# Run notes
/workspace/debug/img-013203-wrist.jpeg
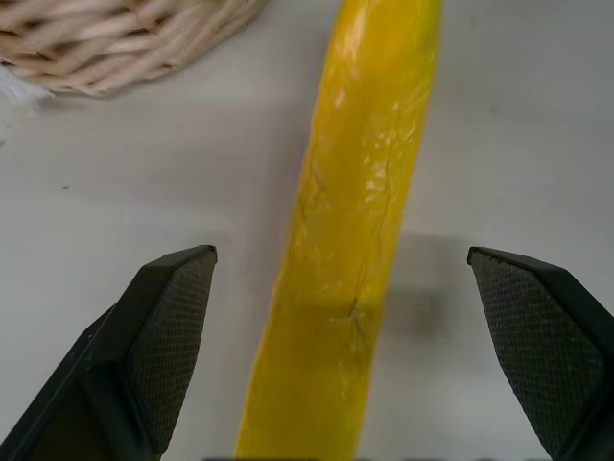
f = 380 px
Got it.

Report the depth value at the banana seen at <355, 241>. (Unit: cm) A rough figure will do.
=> approx. 9cm
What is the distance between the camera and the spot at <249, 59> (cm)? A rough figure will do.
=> approx. 13cm
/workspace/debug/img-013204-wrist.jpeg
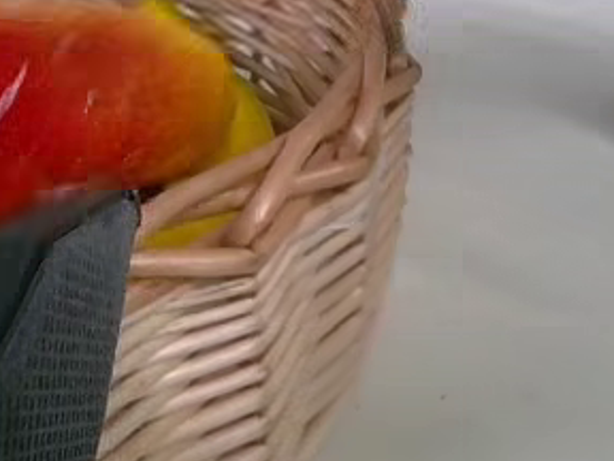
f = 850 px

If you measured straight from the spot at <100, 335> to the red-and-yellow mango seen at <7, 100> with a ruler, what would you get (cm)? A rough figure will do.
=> approx. 10cm
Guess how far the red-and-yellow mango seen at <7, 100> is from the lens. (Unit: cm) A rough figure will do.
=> approx. 18cm
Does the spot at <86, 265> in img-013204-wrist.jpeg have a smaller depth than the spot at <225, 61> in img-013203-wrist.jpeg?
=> yep
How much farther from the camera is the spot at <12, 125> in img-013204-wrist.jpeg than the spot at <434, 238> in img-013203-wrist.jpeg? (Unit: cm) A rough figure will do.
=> 7cm
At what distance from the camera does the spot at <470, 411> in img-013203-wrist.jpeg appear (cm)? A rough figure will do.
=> approx. 9cm
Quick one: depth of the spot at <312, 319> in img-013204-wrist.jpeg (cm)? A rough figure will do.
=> approx. 18cm
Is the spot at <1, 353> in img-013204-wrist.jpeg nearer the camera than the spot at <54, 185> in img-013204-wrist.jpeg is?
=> yep
